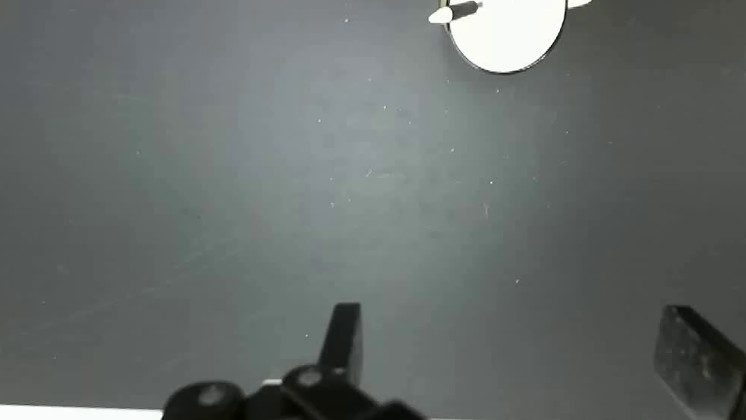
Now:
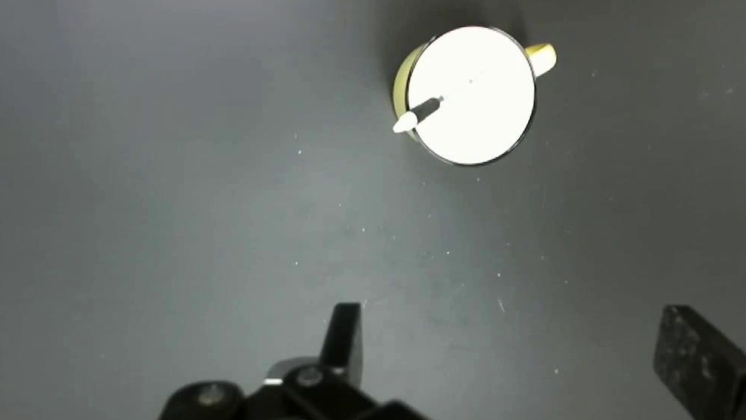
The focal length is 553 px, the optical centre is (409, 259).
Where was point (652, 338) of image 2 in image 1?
[609, 279]
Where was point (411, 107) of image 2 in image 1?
[451, 4]
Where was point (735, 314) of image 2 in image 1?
[689, 280]
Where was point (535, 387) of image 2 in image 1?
[495, 290]
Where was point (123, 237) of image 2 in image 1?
[176, 55]
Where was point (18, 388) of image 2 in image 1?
[63, 161]
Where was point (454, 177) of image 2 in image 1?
[476, 83]
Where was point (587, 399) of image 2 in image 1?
[536, 314]
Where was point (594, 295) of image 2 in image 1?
[569, 226]
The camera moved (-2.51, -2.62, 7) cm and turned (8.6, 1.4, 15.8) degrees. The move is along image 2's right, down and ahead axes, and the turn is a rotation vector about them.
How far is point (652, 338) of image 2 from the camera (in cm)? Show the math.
Same point in image 1: (609, 279)
Lens distortion: small
Corrected for the turn = (609, 279) rotated by (-8.6, -1.4, -15.8) degrees = (605, 308)
Shift in x = 605 − 652 = -47 px
Pixels from centre = 605 − 409 = 196 px
Depth = (focal length × move right − pixels from centre × move ahead) / shift = (553 × (-2.51) − 196 × 7) / (-47) = (-1388.03 − 1372) / (-47) = -2760.03 / (-47) = 58.7 cm
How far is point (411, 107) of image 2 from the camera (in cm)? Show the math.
Same point in image 1: (451, 4)
Lens distortion: small
Corrected for the turn = (451, 4) rotated by (-8.6, -1.4, -15.8) degrees = (380, 98)
Shift in x = 380 − 411 = -31 px
Pixels from centre = 380 − 409 = -29 px
Depth = (focal length × move right − pixels from centre × move ahead) / shift = (553 × (-2.51) − (-29) × 7) / (-31) = (-1388.03 − (-203)) / (-31) = -1185.03 / (-31) = 38.2 cm
